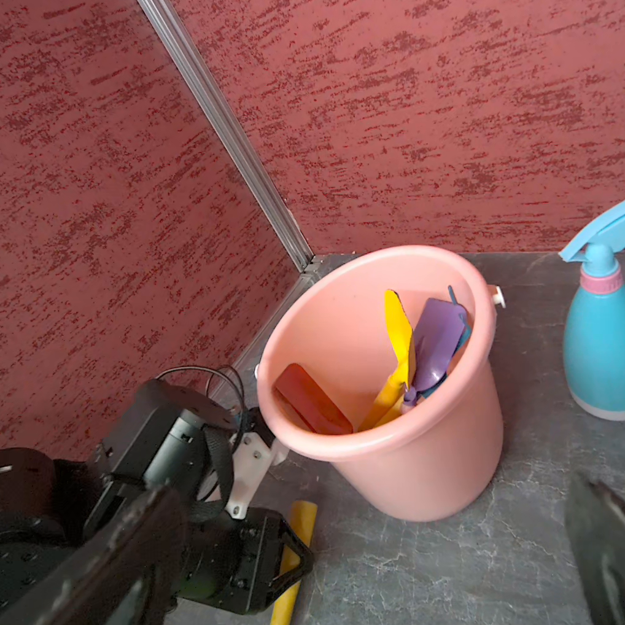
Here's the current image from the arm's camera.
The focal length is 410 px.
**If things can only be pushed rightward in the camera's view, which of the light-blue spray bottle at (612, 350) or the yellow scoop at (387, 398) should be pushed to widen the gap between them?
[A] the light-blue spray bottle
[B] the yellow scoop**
[A] the light-blue spray bottle

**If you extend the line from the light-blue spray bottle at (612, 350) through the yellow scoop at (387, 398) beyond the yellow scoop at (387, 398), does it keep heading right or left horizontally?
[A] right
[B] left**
[B] left

